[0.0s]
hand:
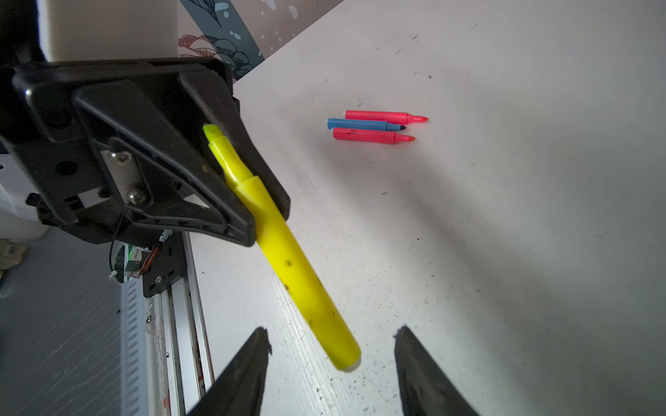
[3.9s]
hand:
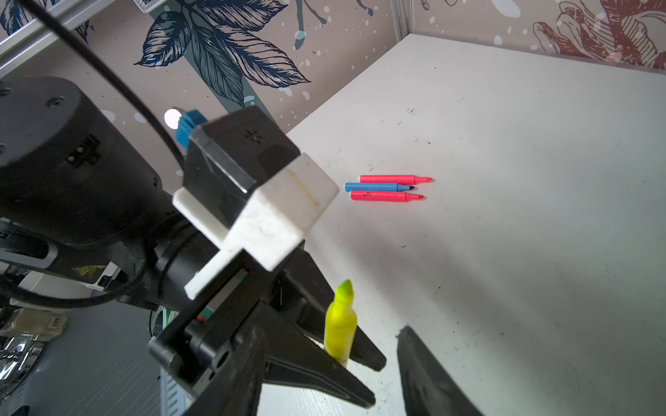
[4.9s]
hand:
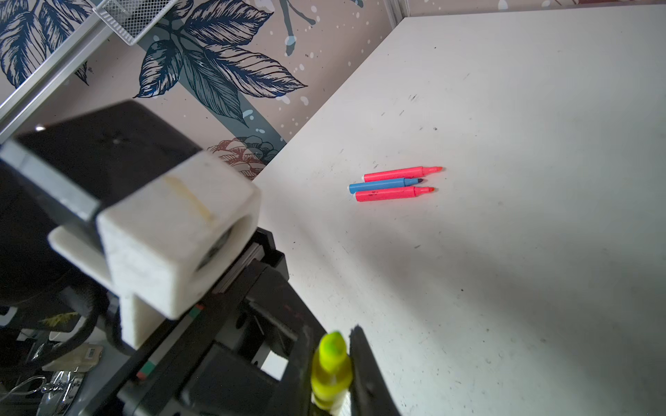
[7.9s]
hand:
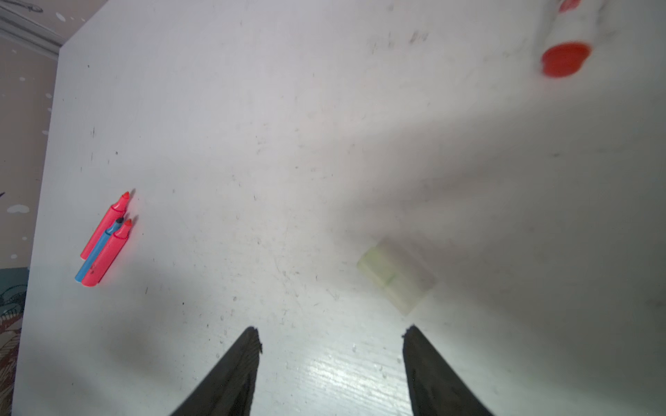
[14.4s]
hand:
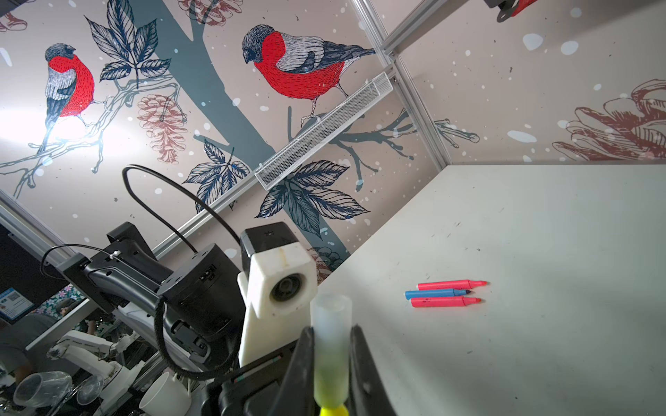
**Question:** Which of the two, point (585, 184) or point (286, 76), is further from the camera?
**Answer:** Point (286, 76).

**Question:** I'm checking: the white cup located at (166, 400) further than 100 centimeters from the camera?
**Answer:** No.

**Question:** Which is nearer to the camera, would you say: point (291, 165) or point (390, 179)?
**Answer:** Point (291, 165).

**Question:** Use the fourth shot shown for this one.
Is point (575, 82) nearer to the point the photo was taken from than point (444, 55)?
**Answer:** Yes.

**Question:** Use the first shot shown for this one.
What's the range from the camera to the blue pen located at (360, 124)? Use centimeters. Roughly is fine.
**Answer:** 34 centimeters.

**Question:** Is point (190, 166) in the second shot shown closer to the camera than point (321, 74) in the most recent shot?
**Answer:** Yes.

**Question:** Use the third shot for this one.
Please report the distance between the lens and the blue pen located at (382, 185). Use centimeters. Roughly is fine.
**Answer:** 36 centimeters.

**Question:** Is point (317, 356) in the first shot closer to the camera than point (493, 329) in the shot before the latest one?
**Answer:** No.

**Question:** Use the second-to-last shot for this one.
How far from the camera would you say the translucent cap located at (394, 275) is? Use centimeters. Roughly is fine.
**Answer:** 14 centimeters.

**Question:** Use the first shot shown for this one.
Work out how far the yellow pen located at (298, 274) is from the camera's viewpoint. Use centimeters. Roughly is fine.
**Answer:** 10 centimeters.

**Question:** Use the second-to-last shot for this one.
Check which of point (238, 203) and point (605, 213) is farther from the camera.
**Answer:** Point (238, 203).

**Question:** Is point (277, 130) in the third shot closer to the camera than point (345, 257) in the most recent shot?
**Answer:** Yes.

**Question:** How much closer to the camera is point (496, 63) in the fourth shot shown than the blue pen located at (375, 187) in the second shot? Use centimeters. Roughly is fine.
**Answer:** 27 centimeters.

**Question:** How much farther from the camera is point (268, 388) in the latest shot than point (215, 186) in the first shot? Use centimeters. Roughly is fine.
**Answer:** 4 centimeters.

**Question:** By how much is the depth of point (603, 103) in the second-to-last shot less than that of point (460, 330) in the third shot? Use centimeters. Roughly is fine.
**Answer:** 14 centimeters.

